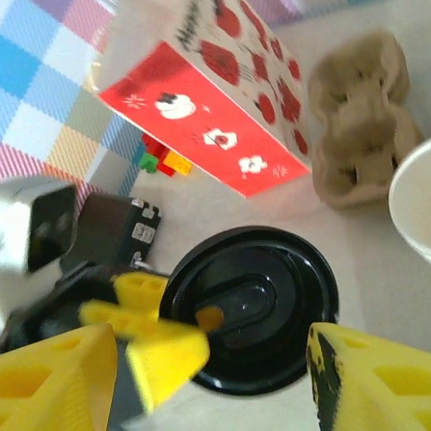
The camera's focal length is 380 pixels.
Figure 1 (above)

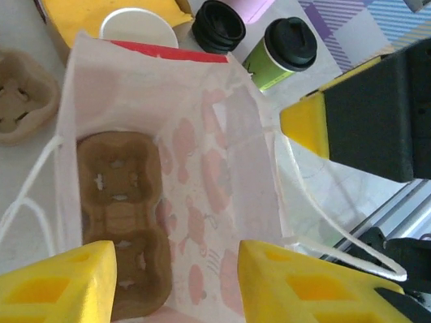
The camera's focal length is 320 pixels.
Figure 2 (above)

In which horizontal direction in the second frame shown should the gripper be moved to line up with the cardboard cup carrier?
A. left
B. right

A. left

